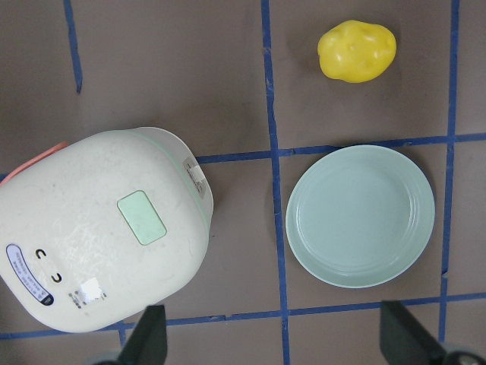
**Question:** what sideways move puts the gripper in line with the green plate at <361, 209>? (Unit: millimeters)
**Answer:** right 151 millimeters

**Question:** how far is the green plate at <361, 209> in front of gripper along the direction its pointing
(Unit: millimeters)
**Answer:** 332 millimeters

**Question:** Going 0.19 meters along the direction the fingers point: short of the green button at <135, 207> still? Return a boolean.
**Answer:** false

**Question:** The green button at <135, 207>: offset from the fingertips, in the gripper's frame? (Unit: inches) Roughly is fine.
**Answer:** left 4 inches, then up 1 inch, then forward 6 inches

